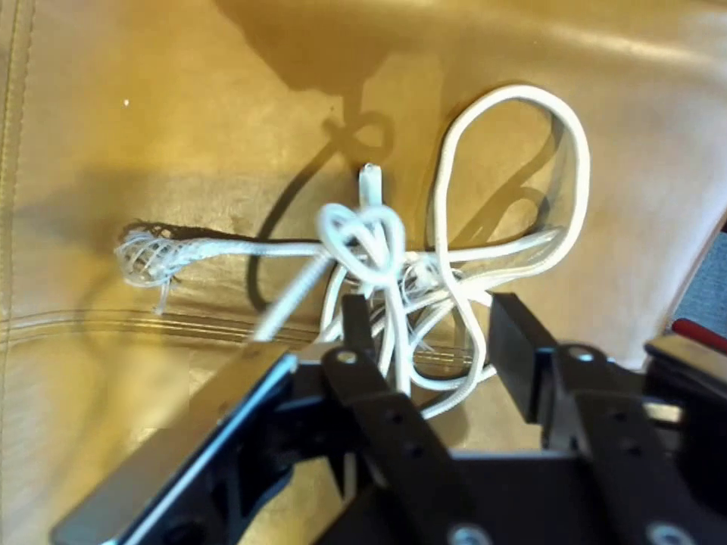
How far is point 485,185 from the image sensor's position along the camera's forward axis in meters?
0.304

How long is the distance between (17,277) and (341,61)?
187mm

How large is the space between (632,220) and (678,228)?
1.23 inches

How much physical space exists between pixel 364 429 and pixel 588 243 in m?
0.268

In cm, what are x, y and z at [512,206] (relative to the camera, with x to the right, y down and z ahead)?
(8.2, -3.7, 31.2)

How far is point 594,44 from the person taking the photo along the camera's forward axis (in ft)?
0.923

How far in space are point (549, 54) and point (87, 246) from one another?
0.248 metres

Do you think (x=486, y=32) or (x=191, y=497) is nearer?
(x=191, y=497)

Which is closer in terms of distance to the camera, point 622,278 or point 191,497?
point 191,497

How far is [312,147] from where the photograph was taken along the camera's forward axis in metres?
0.278

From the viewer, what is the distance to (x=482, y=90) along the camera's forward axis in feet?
0.928

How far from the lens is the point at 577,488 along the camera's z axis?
0.093m

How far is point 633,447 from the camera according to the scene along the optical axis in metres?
0.092

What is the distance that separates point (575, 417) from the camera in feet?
0.336

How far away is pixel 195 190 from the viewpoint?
0.273 metres

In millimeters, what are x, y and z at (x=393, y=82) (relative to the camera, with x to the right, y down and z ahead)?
(14, -93, 273)

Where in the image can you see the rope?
(398,320)

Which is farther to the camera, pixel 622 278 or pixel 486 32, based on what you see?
pixel 622 278
